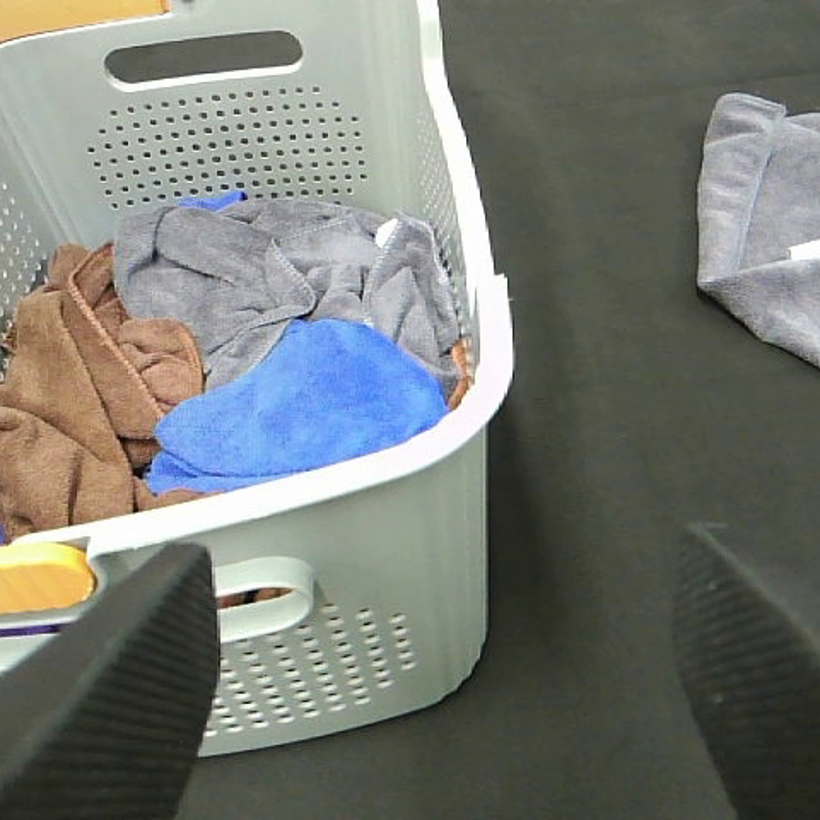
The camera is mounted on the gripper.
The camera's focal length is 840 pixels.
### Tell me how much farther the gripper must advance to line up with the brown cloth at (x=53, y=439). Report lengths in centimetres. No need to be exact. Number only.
27

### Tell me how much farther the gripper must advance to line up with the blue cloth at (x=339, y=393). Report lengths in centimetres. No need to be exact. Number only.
29

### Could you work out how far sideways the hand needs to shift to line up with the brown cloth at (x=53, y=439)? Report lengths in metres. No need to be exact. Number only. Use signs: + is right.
-0.18

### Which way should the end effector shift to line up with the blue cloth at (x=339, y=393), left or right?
left

